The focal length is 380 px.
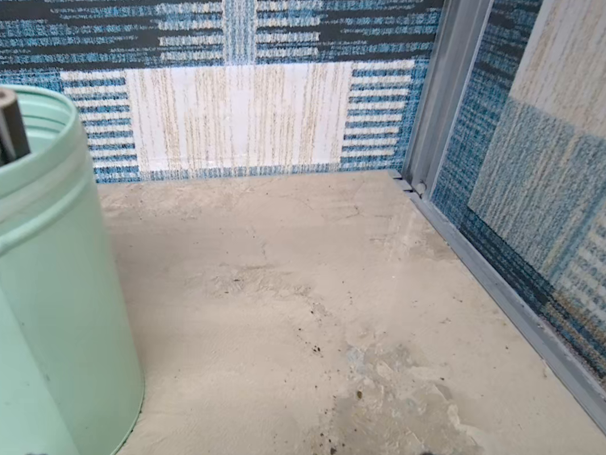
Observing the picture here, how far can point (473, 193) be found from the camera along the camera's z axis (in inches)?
18.30

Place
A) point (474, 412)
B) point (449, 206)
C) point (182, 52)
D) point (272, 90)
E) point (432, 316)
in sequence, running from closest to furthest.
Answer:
point (474, 412)
point (432, 316)
point (182, 52)
point (272, 90)
point (449, 206)

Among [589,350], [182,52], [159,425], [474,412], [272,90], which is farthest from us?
[272,90]

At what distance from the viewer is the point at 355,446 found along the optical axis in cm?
21.1

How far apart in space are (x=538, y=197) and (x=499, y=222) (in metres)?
0.050

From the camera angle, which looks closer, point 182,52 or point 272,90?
point 182,52

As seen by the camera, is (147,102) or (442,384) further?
(147,102)

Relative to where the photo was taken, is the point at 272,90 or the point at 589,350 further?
the point at 272,90

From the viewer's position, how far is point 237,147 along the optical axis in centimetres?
48.3

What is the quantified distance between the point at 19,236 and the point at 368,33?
17.35 inches

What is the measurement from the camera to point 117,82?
415mm

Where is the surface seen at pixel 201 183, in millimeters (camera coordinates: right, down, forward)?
(-119, -48, 438)

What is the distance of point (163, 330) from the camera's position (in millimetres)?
257

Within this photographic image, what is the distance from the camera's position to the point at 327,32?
17.86 inches

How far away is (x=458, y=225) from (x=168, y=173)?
0.353m

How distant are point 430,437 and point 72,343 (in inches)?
7.69

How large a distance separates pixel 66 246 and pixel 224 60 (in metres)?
0.360

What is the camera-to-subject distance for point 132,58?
0.409m

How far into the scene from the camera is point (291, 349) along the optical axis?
25.9cm

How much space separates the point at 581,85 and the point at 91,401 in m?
0.396

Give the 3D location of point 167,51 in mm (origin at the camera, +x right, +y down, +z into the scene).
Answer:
(-151, -180, 417)

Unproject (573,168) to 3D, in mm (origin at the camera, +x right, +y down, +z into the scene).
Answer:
(207, -41, 351)

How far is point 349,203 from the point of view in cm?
43.4
